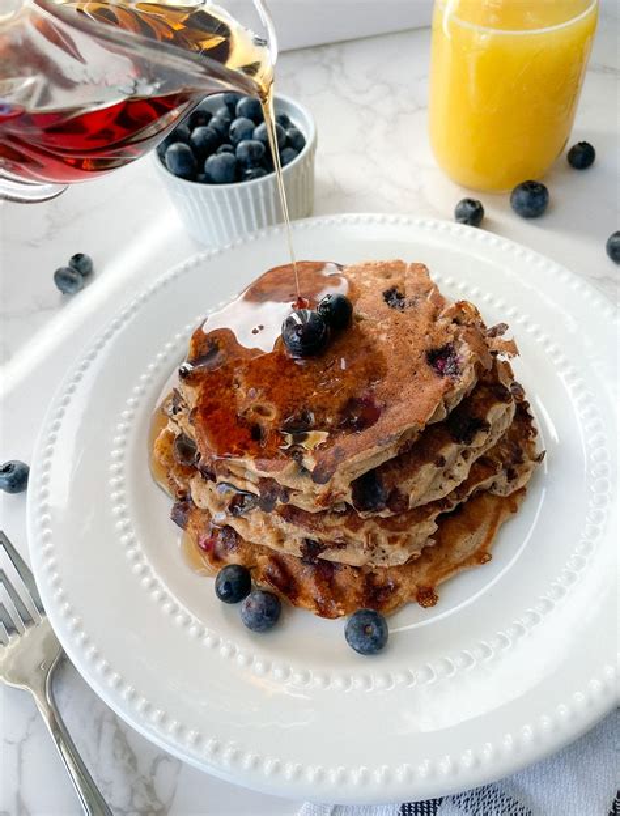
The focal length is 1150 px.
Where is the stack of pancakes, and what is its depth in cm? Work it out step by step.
Location: (348, 441)
Endpoints: (157, 462), (531, 417)
Size in pixels = sqrt((531 - 157)^2 + (462 - 417)^2) = 377 px
Actual size ≈ 14.7 cm
Depth = focal length * actual size / size in pixels = 1150 * 14.7 / 377 = 44.8 cm
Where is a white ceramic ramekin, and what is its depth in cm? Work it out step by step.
Location: (246, 196)
Endpoints: (185, 224), (315, 151)
Size in pixels = sqrt((315 - 185)^2 + (224 - 151)^2) = 149 px
Actual size ≈ 7.5 cm
Depth = focal length * actual size / size in pixels = 1150 * 7.5 / 149 = 57.9 cm
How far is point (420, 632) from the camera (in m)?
0.43
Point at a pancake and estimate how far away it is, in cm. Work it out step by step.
Location: (347, 522)
Endpoints: (177, 493), (527, 480)
Size in pixels = sqrt((527 - 177)^2 + (493 - 480)^2) = 350 px
Actual size ≈ 13.7 cm
Depth = focal length * actual size / size in pixels = 1150 * 13.7 / 350 = 45.0 cm
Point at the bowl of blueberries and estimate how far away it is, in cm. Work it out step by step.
Location: (237, 166)
Endpoints: (169, 194), (315, 134)
Size in pixels = sqrt((315 - 169)^2 + (194 - 134)^2) = 158 px
Actual size ≈ 7.9 cm
Depth = focal length * actual size / size in pixels = 1150 * 7.9 / 158 = 57.5 cm
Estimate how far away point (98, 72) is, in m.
0.38
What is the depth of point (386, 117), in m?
0.67
